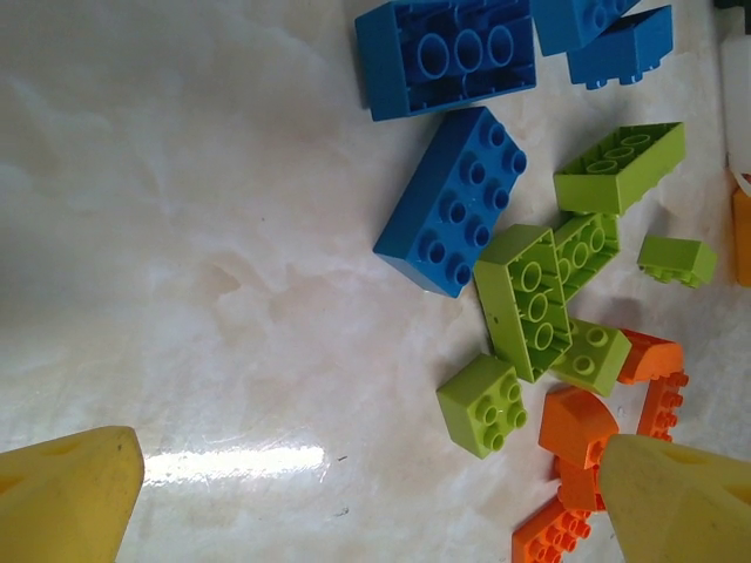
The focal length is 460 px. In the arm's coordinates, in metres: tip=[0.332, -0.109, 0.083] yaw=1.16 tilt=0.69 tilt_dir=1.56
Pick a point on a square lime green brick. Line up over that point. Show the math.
Square lime green brick: pixel (590, 366)
Spot straight below the gripper: (240, 356)
Gap right in the image: about 0.164 m
Gap up in the image: about -0.032 m
Image right, in the arm's axes = (cos(yaw), sin(yaw)) = (cos(1.16), sin(1.16)) = (0.399, 0.917)
Image up, in the arm's axes = (-sin(yaw), cos(yaw)) = (-0.917, 0.399)
Move = gap right * image right + gap up * image up = 0.164 * (0.399, 0.917) + (-0.032) * (-0.917, 0.399) = (0.095, 0.138) m
Target = tip + move = (0.332, -0.109) + (0.095, 0.138) = (0.427, 0.029) m
Length of the move = sqrt(0.095^2 + 0.138^2) = 0.168 m
Lined up already (within 0.02 m)? 0.168 >= 0.02, so no
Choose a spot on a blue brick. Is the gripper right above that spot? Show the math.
Blue brick: pixel (434, 239)
Spot straight below the gripper: (240, 356)
Gap right in the image: about 0.060 m
Gap up in the image: about 0.036 m
Image right, in the arm's axes = (cos(yaw), sin(yaw)) = (cos(1.16), sin(1.16)) = (0.399, 0.917)
Image up, in the arm's axes = (-sin(yaw), cos(yaw)) = (-0.917, 0.399)
Move = gap right * image right + gap up * image up = 0.060 * (0.399, 0.917) + 0.036 * (-0.917, 0.399) = (-0.009, 0.069) m
Target = tip + move = (0.332, -0.109) + (-0.009, 0.069) = (0.323, -0.040) m
Length of the move = sqrt((-0.009)^2 + 0.069^2) = 0.070 m
Lined up (within 0.02 m)? 0.070 >= 0.02, so no
